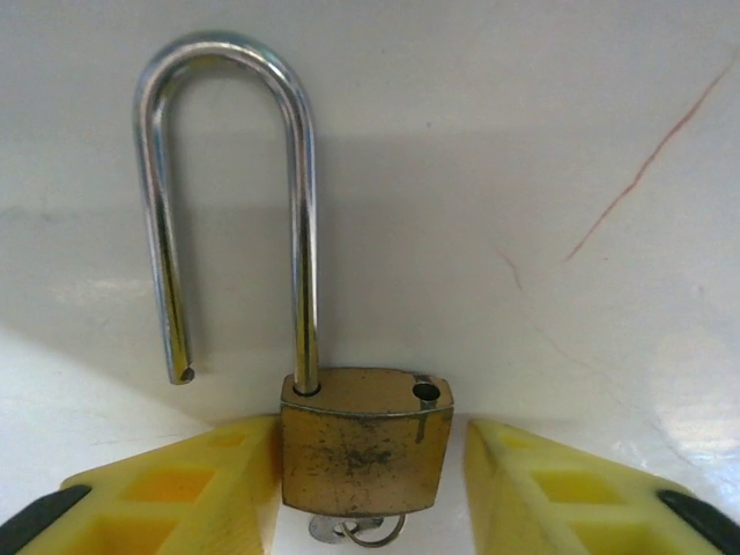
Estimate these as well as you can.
1. left/right + up/down from the tool axis to the key at column 324, row 528
I need it in millimeters.
Left 11 mm, down 24 mm.
2. Using the camera on the wrist, should the hand be nudged up or down to point right at the shackle at column 303, row 231?
Up.
3. Can you tell me the distance from the gripper's fingers to the padlock at column 361, row 445, in millimeters?
13 mm.
4. Exercise: find the lateral displacement from the fingertips to the shackle at column 303, row 231. I need it in millimeters.
Left 11 mm.
